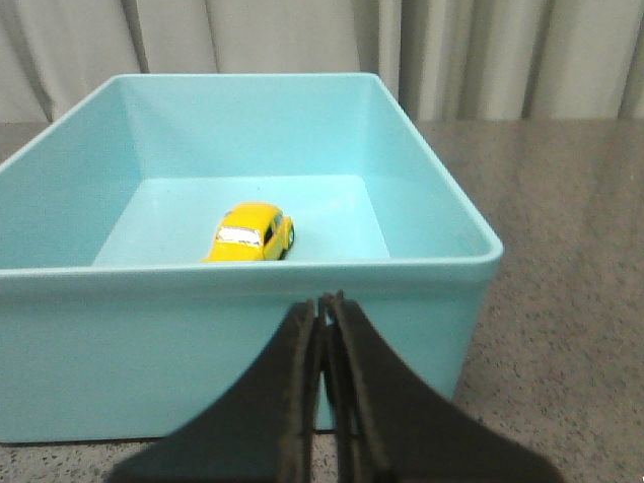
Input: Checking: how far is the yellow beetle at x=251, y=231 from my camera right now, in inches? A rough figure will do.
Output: 13 in
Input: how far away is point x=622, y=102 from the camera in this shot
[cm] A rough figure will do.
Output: 69 cm
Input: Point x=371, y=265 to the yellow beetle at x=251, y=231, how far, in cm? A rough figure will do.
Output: 16 cm
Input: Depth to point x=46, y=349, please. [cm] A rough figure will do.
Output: 20 cm
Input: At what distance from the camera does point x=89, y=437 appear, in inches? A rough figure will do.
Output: 9 in
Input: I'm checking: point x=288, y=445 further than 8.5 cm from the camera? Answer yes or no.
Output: No
